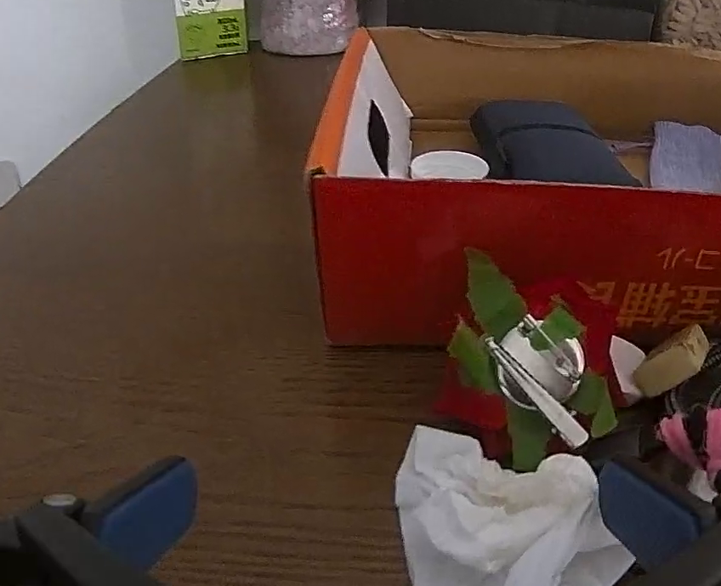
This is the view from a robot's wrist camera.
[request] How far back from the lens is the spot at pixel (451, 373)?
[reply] 202 mm
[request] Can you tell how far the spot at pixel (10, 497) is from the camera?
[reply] 189 mm
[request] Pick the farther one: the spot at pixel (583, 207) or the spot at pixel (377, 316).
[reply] The spot at pixel (377, 316)
